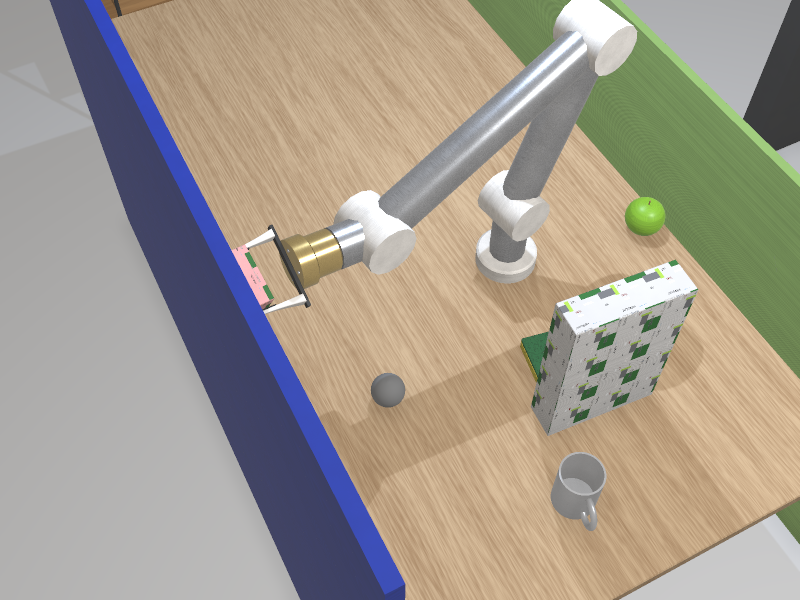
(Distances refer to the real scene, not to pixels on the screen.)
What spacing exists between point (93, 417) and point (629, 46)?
1544 millimetres

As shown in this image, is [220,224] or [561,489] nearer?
[561,489]

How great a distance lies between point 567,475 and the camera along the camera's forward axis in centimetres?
146.8

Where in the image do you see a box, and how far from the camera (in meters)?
(610,345), 1.351 meters

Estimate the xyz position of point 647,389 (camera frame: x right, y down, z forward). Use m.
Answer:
(0.406, 0.147, 1.544)

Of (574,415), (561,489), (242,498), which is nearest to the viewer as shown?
(561,489)

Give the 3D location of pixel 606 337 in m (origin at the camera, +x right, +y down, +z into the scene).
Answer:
(0.291, 0.053, 1.324)

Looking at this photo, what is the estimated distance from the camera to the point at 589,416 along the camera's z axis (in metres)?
1.532

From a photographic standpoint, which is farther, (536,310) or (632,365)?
(536,310)

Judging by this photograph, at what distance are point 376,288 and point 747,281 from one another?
2.548 feet

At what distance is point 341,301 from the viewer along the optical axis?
5.504 ft

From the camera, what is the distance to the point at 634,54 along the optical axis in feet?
6.439

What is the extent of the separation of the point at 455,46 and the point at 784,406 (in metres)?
1.037

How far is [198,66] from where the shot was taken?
2036 millimetres

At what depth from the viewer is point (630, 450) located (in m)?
1.510

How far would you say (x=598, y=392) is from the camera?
4.817ft

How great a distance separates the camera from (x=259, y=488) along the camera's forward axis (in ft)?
6.031

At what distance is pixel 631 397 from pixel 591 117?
35.16 inches
